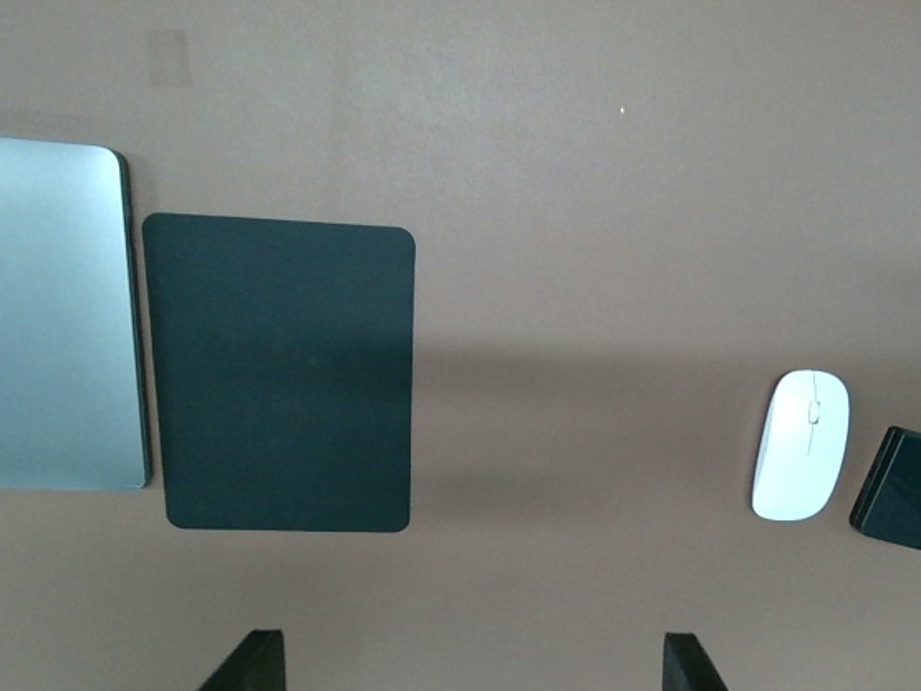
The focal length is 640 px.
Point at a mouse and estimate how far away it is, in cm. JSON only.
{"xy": [805, 426], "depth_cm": 43.7}
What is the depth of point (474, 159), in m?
0.39
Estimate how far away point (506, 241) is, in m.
0.41
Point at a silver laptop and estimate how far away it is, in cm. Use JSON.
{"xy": [63, 406], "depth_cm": 39.5}
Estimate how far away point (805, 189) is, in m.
0.41
